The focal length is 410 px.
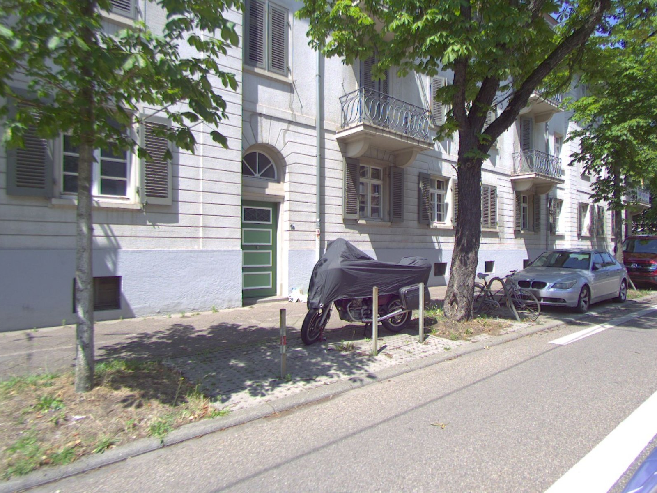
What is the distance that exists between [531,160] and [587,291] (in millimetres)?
10258

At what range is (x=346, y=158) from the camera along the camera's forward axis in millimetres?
11328

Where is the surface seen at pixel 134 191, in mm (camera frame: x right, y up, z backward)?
(-3677, 1001, -7851)

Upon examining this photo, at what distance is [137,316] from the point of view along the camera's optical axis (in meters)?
7.78

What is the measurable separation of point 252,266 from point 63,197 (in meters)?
4.13

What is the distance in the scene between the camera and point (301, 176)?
10488mm

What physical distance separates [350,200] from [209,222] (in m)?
4.18

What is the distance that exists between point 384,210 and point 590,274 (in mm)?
5685

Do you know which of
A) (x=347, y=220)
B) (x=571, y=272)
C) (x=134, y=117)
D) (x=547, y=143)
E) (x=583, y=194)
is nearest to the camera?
(x=134, y=117)

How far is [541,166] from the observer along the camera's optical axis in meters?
19.2

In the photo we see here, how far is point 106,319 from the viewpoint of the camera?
746 centimetres

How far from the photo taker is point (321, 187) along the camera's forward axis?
1091 cm

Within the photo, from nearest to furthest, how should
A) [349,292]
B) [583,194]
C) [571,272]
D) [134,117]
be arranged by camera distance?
[134,117], [349,292], [571,272], [583,194]

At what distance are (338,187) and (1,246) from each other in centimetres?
732

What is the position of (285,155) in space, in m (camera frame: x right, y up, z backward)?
(-1.08, 2.17, -10.20)

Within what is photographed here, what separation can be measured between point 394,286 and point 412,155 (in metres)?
6.74

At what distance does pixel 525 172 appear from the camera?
18018mm

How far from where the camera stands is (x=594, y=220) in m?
22.7

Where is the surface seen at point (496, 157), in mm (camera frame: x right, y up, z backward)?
(6945, 3541, -16541)

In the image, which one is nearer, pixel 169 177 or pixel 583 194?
pixel 169 177

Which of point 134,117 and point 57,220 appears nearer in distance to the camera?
point 134,117

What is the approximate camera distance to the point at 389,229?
41.2ft

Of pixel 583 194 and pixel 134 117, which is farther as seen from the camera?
pixel 583 194
